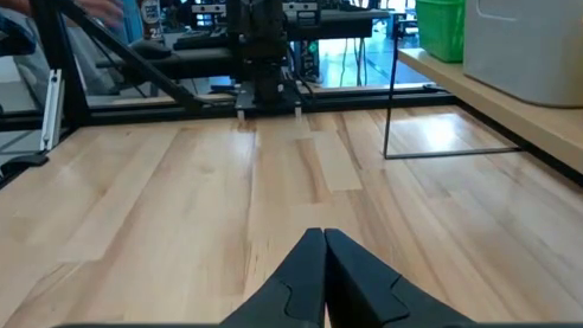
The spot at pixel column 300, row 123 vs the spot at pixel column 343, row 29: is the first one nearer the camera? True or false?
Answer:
True.
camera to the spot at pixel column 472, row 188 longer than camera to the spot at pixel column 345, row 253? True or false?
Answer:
True.
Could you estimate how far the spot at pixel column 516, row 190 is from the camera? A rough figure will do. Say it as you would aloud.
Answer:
Eighteen inches.
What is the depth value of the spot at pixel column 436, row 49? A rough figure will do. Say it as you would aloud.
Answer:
Sixteen inches.
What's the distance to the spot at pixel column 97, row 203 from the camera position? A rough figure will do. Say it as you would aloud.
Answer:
Eighteen inches.
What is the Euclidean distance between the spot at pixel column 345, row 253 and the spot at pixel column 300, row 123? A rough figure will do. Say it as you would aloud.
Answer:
Twenty-five inches.
